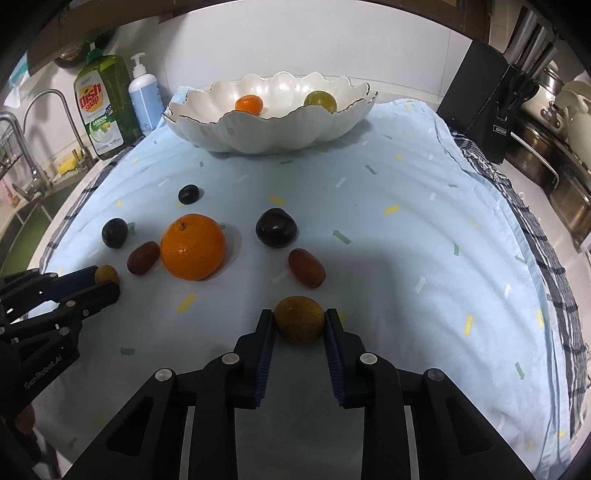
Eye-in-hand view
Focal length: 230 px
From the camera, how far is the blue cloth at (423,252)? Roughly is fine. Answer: Maybe 0.15 m.
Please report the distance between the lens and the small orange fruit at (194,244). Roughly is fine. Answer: It's roughly 0.13 m from the lens.
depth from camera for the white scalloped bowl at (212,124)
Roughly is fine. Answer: Around 0.17 m.
